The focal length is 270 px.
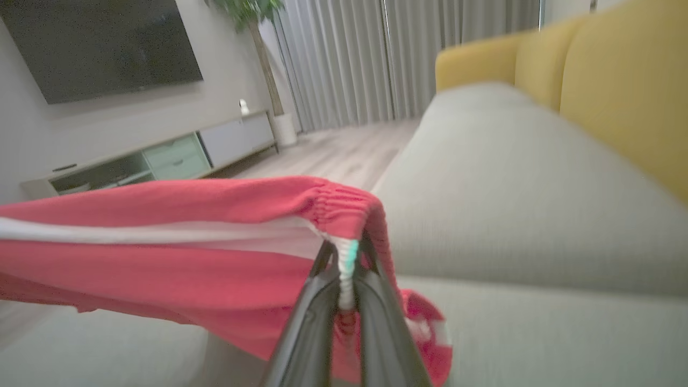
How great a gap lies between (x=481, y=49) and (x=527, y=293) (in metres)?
2.460

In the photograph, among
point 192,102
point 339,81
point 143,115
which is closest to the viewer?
point 143,115

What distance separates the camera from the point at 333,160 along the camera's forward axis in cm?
226.9

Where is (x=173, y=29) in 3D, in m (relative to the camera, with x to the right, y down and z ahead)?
(-1.409, -1.535, 2.108)

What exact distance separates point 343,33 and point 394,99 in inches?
38.63

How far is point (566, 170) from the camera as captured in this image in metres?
0.501

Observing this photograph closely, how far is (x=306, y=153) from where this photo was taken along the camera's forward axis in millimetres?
2696

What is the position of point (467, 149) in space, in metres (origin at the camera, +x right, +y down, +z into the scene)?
(0.326, -0.175, 0.702)

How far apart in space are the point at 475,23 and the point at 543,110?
2426 millimetres

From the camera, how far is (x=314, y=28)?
125.91 inches

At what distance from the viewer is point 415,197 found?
1.767 feet

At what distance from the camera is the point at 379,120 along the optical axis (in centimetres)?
345.6

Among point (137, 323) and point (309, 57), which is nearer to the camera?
point (137, 323)

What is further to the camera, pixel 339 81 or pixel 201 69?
pixel 339 81

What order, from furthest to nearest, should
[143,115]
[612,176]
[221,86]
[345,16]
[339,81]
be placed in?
[339,81] → [345,16] → [221,86] → [143,115] → [612,176]

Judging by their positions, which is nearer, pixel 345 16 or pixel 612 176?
pixel 612 176

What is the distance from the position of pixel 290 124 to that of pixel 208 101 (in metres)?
0.984

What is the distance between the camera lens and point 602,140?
2.344 ft

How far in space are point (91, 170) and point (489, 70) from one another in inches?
113.47

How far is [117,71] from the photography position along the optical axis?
1759mm

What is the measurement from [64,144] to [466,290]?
231.2 centimetres

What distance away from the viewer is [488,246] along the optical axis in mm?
401

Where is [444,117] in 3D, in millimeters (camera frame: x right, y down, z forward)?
(442, -433, 1165)
